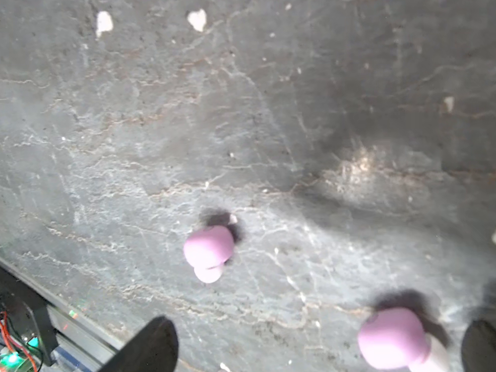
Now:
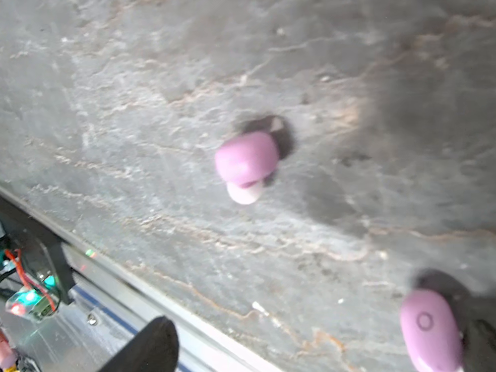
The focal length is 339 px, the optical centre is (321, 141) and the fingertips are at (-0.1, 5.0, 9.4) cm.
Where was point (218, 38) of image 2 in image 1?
[187, 154]
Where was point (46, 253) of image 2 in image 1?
[32, 315]
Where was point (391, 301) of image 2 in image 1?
[327, 362]
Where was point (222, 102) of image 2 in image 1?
[191, 199]
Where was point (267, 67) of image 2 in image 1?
[223, 178]
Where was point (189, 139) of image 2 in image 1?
[165, 224]
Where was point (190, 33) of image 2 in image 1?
[166, 147]
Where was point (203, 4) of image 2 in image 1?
[176, 129]
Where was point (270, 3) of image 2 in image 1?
[224, 135]
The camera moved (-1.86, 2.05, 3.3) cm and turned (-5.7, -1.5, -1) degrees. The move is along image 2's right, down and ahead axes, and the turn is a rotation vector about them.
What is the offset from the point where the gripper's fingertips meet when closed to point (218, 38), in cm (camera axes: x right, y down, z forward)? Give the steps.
Same point in image 1: (187, 154)
Lens distortion: small, but non-square pixels can throw off triangulation
Depth by eye ~ 10.7 cm
Right of the camera ~ -3.3 cm
Down from the camera ~ -3.1 cm
Offset = (right, down, depth) - fingertips = (-3.3, -3.1, 10.7) - (-0.1, 5.0, 9.4) = (-3.2, -8.1, 1.3) cm
Between the fingers? no
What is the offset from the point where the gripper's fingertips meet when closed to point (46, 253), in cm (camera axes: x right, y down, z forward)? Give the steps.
Same point in image 1: (32, 315)
Lens distortion: small, but non-square pixels can throw off triangulation
Depth by eye ~ 25.8 cm
Right of the camera ~ -20.9 cm
Down from the camera ~ 7.9 cm
Offset = (right, down, depth) - fingertips = (-20.9, 7.9, 25.8) - (-0.1, 5.0, 9.4) = (-20.8, 2.9, 16.4) cm
Between the fingers? no
